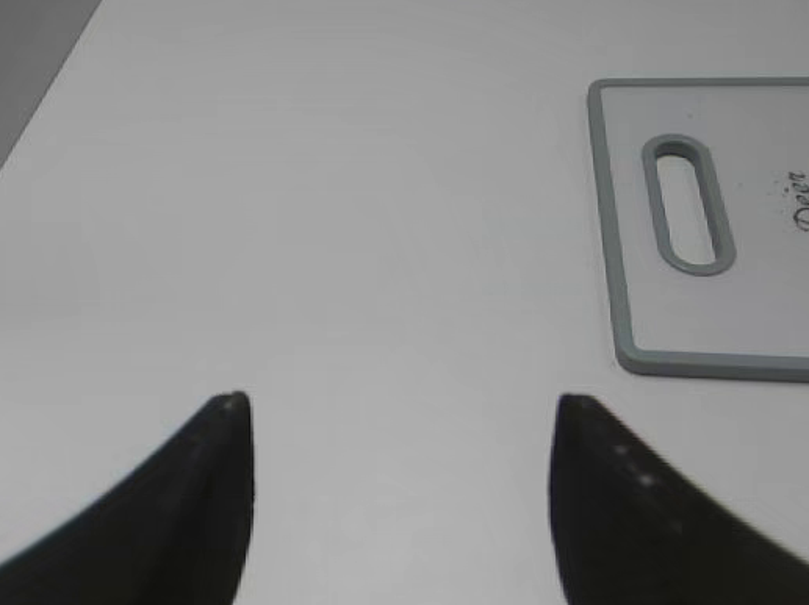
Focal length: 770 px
<question>Can I get the width of the handle in centimeters? No need to be exact.</question>
<answer>My estimate is 4 centimeters.</answer>
<question>please estimate depth for the handle
I need it in centimeters. No need to be exact.</question>
<answer>I'd estimate 48 centimeters.</answer>
